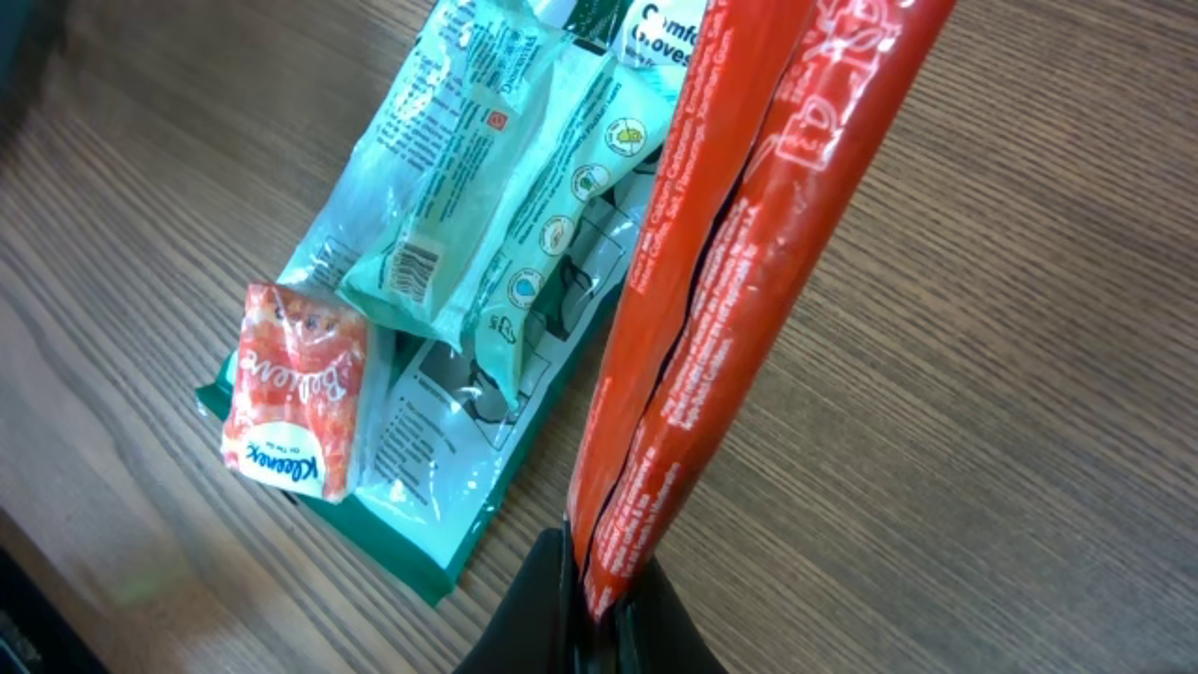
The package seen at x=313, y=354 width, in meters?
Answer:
Approx. 0.053 m.
